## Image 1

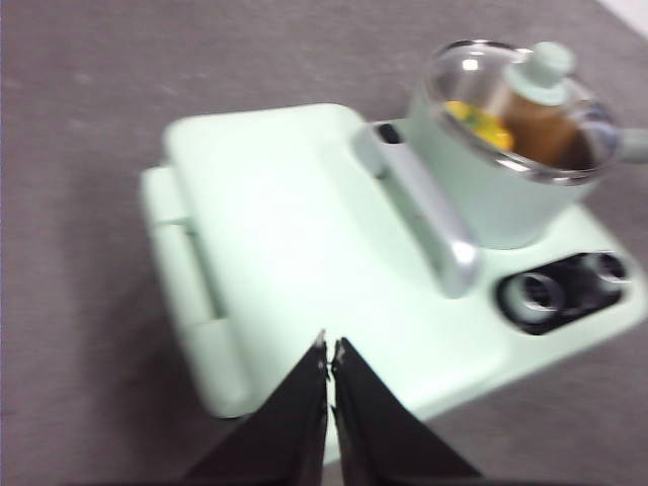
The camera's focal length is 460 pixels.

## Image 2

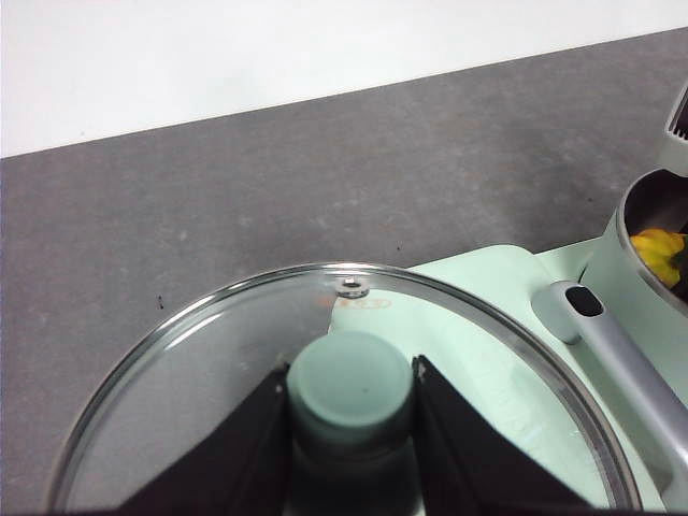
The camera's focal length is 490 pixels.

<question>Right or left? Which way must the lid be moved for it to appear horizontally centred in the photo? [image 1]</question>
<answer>left</answer>
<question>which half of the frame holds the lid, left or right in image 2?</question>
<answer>left</answer>
